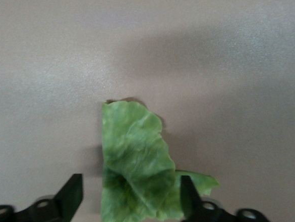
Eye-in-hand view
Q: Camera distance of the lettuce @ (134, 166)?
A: 16 cm.
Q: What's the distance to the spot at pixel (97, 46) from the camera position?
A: 16 cm.
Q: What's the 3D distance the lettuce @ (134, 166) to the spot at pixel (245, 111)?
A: 11 cm.
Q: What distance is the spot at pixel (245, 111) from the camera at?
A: 17 cm.
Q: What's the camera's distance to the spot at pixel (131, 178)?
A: 16 cm.
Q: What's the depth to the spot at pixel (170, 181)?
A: 16 cm.
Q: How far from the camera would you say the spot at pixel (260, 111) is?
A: 17 cm.
